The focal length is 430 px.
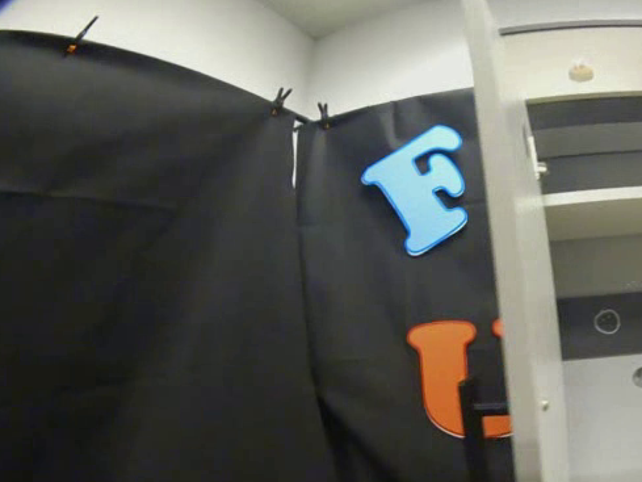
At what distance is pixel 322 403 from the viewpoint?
926 millimetres

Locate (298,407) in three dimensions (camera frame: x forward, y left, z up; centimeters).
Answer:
(83.9, 6.8, -39.4)

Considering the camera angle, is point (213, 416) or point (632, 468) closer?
point (632, 468)

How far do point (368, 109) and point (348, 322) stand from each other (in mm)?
669

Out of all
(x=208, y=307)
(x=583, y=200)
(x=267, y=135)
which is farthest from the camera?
(x=267, y=135)

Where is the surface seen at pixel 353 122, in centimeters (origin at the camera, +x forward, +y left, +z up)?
(115.2, -6.5, 37.9)

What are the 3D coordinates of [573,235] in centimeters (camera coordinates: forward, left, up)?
(57.1, -39.0, 2.4)

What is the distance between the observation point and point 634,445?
0.472 meters

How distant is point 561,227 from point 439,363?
0.486m

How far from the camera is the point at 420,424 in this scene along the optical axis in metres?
0.838

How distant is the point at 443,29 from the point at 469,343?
1527mm

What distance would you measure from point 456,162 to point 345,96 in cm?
92.0

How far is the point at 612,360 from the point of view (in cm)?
53.5

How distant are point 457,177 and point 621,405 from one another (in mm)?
687

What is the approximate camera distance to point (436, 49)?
1553mm

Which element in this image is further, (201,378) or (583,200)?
(201,378)

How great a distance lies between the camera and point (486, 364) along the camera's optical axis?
0.805 meters

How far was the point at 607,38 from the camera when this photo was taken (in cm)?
40.9

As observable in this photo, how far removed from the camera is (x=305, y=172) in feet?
3.668

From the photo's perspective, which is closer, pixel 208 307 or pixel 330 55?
pixel 208 307

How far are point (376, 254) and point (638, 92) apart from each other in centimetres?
71.7

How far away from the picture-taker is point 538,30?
1.523ft

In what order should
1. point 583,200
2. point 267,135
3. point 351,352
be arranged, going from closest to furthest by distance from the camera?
1. point 583,200
2. point 351,352
3. point 267,135
